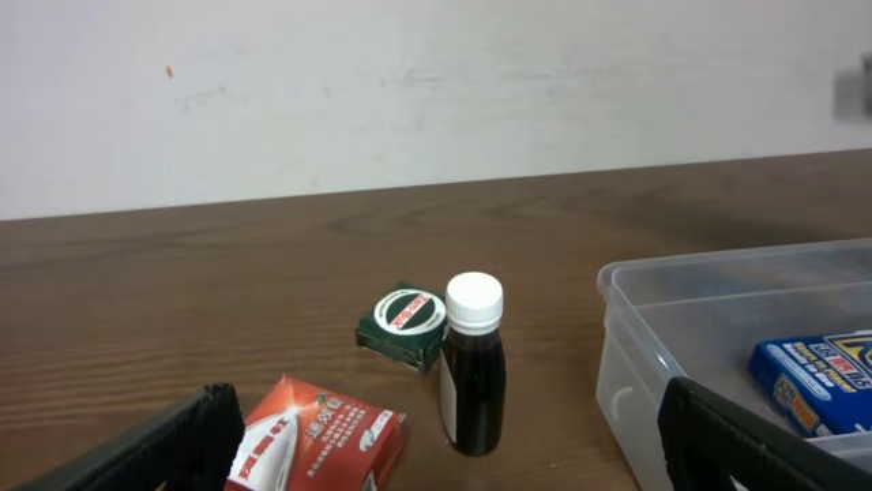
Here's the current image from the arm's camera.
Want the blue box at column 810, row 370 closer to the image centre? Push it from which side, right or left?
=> Right.
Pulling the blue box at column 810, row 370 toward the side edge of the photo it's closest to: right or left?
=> Right.
